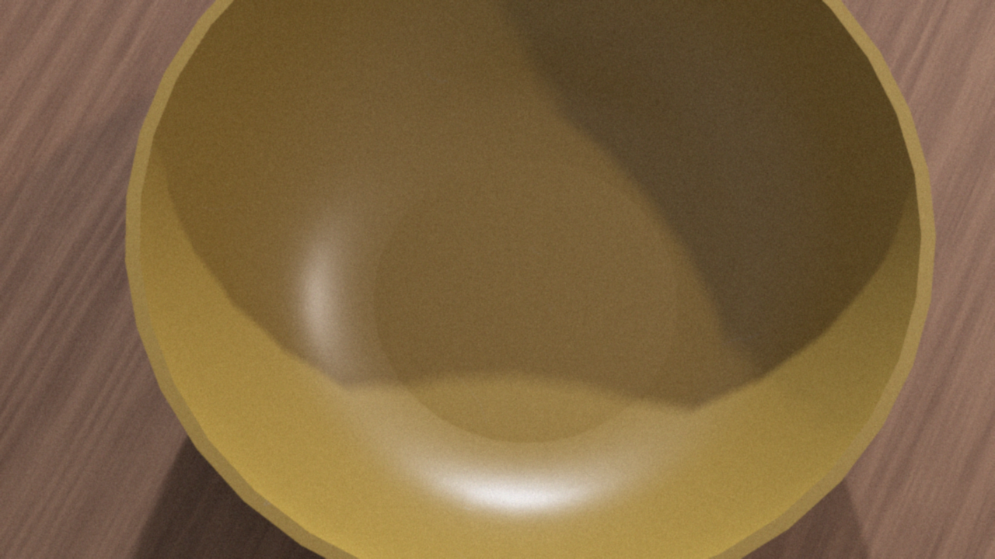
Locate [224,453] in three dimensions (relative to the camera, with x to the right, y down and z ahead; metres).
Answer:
(-0.055, 0.035, 0.507)

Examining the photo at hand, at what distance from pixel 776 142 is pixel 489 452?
94 millimetres

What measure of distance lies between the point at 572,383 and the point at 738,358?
37 mm

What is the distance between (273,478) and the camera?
1.705ft

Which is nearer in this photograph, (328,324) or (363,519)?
(363,519)

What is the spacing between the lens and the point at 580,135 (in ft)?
1.906

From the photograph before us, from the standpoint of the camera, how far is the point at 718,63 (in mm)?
569

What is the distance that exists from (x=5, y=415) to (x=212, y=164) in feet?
0.240

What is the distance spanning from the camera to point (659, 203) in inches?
22.66

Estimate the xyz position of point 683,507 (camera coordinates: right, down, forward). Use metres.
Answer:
(0.039, 0.048, 0.534)

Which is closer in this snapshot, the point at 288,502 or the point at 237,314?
the point at 288,502

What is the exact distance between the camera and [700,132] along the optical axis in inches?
22.60

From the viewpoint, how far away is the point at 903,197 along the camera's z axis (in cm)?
53.2

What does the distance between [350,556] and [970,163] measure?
183 millimetres

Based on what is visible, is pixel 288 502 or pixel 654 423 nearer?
pixel 288 502

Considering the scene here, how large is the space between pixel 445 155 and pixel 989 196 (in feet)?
0.412

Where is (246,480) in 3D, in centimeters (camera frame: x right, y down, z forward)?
(-5.0, 4.0, 50.2)

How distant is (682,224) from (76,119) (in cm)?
14.2

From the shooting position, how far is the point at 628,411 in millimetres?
558

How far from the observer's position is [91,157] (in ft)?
1.913

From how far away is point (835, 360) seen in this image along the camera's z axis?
1.765 feet
